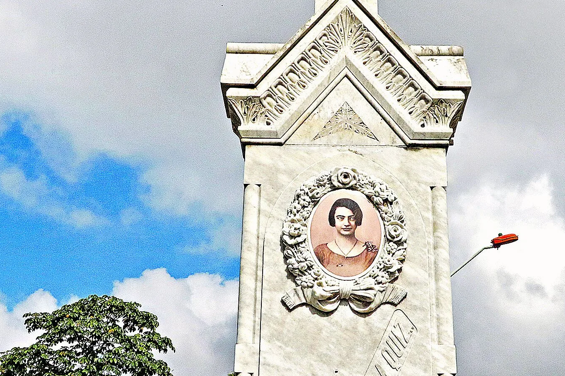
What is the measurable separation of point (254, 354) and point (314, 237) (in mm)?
1732

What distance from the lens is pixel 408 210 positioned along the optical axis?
1103 cm

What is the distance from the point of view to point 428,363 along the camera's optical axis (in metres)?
10.3

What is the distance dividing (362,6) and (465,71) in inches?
73.5

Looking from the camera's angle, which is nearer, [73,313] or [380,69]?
[380,69]

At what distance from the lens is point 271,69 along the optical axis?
11.8 metres

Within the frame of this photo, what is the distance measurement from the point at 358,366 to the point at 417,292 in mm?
1275

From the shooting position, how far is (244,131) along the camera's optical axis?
1148 centimetres

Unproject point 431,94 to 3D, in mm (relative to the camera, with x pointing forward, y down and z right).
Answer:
(11499, -1368, 2175)

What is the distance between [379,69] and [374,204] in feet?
7.17

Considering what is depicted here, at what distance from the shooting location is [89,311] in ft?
133

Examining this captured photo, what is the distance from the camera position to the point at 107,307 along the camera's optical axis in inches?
1599

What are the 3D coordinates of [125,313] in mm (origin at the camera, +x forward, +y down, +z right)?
(40743, 6272, -7807)

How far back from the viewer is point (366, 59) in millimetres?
11915

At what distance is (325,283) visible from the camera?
1060 cm

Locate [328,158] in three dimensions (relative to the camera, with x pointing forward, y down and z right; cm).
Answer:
(1134, -42, 66)

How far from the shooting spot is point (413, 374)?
33.5 feet

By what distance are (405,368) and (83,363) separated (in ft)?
103

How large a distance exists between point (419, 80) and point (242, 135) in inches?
107

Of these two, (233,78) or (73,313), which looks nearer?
(233,78)
